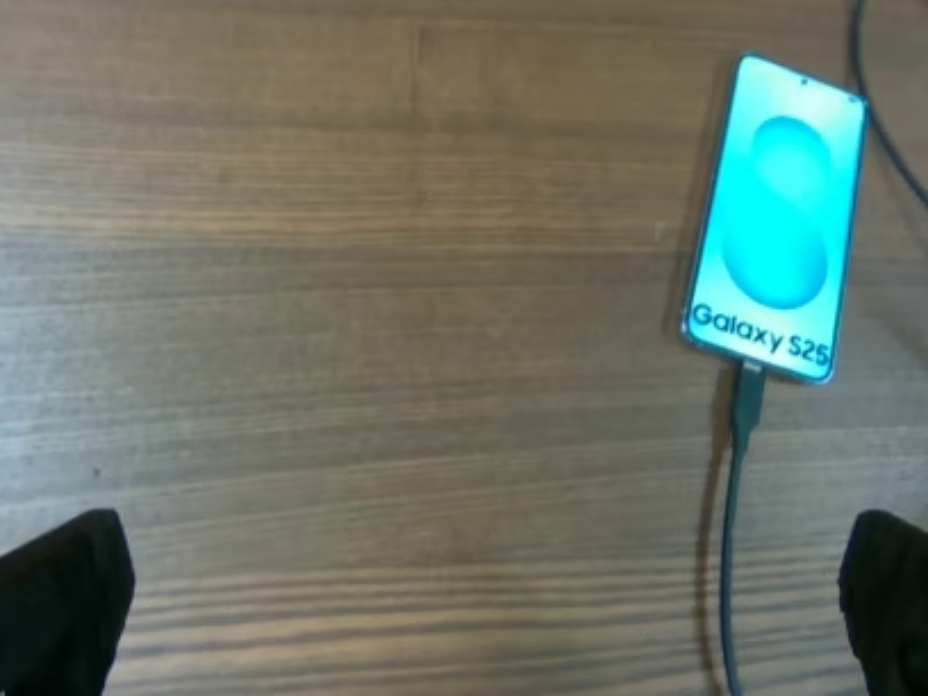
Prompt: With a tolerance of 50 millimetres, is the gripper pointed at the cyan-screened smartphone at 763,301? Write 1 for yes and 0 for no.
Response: 0

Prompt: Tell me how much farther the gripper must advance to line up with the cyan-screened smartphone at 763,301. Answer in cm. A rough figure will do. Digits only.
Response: 21

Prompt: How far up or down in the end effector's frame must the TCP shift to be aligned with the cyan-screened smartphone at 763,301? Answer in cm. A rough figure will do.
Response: down by 7

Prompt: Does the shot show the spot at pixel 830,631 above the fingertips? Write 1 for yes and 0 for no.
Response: 0

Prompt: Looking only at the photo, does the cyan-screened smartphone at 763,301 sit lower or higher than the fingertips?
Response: higher

